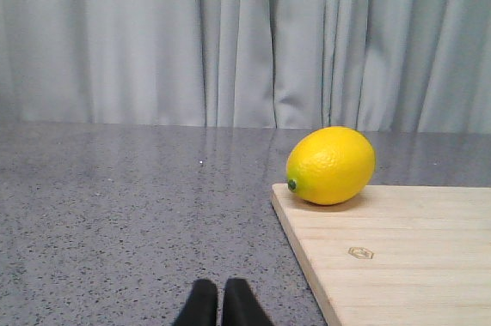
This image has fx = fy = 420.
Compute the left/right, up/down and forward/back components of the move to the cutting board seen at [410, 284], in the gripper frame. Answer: Right by 121 millimetres, down by 78 millimetres and forward by 131 millimetres.
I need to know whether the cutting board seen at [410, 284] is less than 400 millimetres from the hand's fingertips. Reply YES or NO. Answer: YES.
